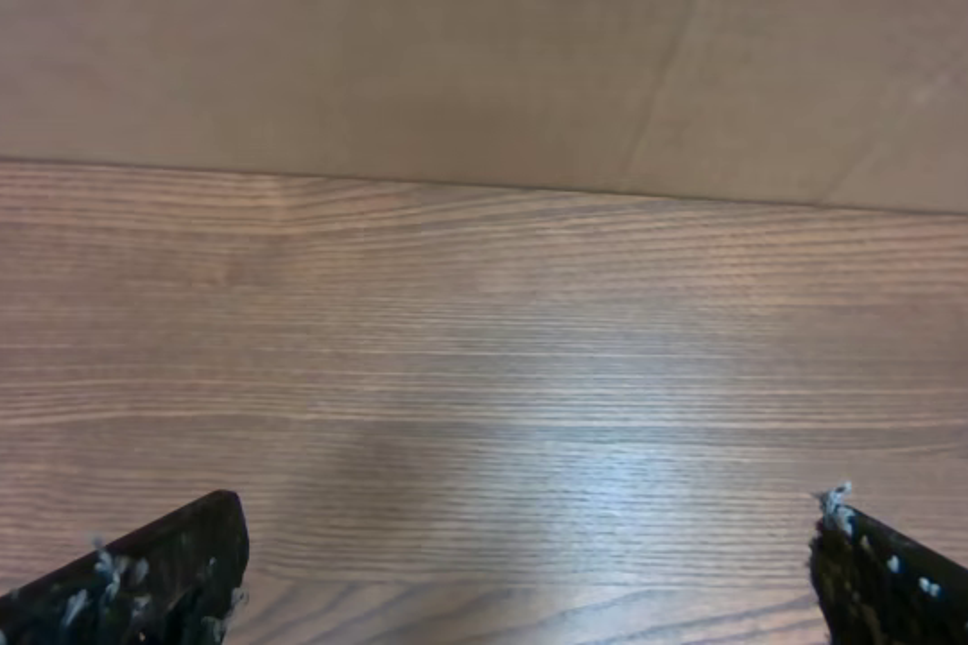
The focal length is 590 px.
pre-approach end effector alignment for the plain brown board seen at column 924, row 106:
21.7 cm to the right; 3.9 cm up.
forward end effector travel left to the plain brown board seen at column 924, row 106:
27.5 cm.
